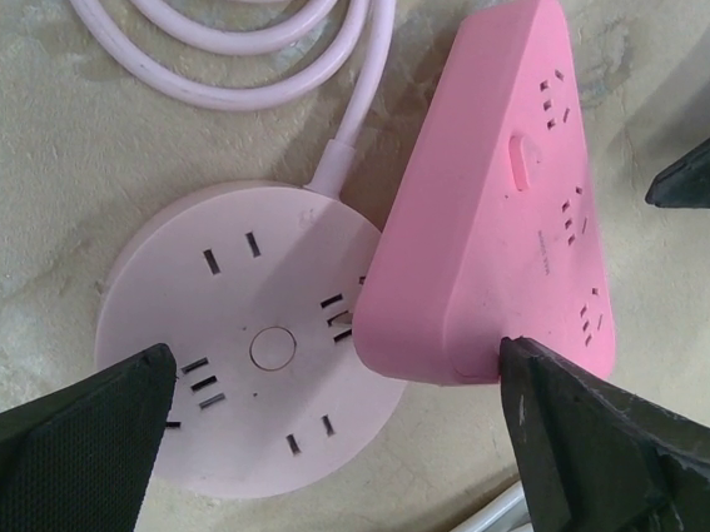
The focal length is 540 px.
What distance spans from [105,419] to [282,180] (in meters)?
0.103

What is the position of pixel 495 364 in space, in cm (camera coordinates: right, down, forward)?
(3.9, 2.7, 14.8)

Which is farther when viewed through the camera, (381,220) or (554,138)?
(381,220)

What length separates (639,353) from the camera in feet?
0.893

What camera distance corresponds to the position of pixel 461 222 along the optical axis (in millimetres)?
142

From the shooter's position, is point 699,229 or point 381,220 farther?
point 699,229

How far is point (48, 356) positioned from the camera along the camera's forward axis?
0.171 m

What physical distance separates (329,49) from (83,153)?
0.085 meters

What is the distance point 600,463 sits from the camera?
9.0cm

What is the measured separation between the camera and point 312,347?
6.60 inches

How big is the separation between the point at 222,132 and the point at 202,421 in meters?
0.091

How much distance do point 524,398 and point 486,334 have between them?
0.064ft

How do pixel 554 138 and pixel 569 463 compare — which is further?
pixel 554 138

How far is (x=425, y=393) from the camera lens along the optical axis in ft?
0.743

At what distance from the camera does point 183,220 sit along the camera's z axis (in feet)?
0.495

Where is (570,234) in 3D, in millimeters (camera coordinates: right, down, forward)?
(74, -11, 182)

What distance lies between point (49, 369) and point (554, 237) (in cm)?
16.7

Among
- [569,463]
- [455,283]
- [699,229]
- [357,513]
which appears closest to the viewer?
[569,463]

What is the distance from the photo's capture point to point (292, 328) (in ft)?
0.539

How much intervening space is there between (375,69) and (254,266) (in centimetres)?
8.3

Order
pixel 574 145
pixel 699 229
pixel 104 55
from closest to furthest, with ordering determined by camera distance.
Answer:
pixel 104 55 < pixel 574 145 < pixel 699 229

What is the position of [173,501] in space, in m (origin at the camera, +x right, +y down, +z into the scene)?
(-0.065, 0.084, 0.195)

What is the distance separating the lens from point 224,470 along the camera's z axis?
6.44 inches
